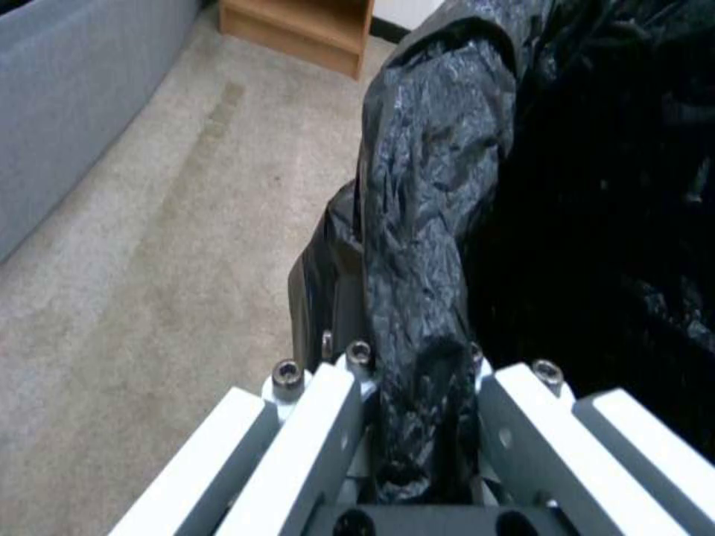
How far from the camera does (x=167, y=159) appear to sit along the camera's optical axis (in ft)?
2.139

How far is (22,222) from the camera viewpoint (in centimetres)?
47.2

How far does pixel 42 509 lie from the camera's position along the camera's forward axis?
34.2 centimetres

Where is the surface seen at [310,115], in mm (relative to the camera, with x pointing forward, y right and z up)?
(871, -111, 270)

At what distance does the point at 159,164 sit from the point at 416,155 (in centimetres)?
65.9

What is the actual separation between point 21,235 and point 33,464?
9.53 inches

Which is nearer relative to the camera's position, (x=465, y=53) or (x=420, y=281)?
(x=420, y=281)

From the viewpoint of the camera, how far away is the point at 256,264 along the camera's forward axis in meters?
0.575

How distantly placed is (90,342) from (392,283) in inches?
19.01

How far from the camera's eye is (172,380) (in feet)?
1.442

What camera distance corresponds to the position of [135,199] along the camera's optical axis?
0.581 m

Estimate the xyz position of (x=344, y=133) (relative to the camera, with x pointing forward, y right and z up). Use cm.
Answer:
(86.9, -3.1, 23.8)

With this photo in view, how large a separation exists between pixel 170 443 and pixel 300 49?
0.862 metres

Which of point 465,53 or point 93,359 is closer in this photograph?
point 465,53

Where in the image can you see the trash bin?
(447,224)

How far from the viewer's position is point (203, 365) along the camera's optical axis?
46.0cm

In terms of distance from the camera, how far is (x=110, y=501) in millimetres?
359

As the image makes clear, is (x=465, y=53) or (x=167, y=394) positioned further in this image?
(x=167, y=394)
